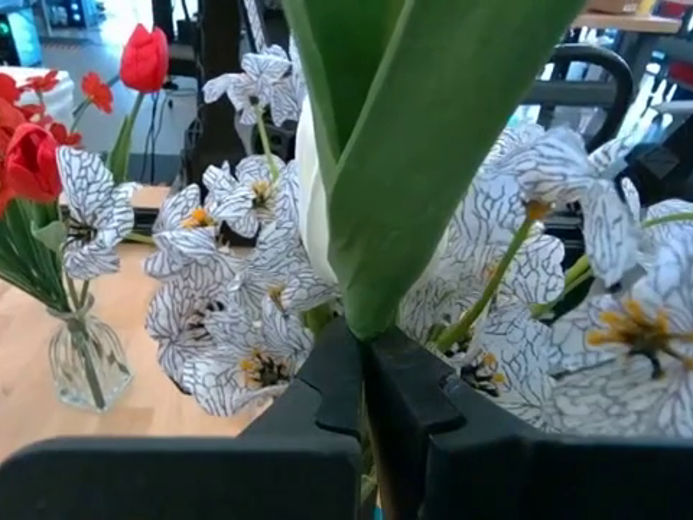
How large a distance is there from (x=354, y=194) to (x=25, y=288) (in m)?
0.365

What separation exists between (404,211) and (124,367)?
0.462 meters

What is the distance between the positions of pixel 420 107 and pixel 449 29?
1.2 centimetres

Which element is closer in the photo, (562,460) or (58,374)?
(562,460)

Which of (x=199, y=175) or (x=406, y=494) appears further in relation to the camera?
(x=199, y=175)

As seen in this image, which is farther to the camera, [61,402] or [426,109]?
[61,402]

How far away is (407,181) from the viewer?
8.1 centimetres

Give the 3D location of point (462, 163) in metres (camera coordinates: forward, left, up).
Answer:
(0.080, -0.019, 0.016)

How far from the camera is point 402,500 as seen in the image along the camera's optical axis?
0.074m

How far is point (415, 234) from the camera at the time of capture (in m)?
0.087

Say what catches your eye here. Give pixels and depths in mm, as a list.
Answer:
- broad green leaf (371, 295): 94 mm

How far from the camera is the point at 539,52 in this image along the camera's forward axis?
7.0 cm

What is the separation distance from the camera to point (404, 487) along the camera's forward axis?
7.2cm

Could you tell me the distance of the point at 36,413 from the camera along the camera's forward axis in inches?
16.54

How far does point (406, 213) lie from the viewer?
84mm

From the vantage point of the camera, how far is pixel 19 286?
342 mm

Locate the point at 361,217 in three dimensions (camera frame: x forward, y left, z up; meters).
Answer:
(0.086, -0.003, 0.008)

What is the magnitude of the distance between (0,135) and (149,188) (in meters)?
0.545
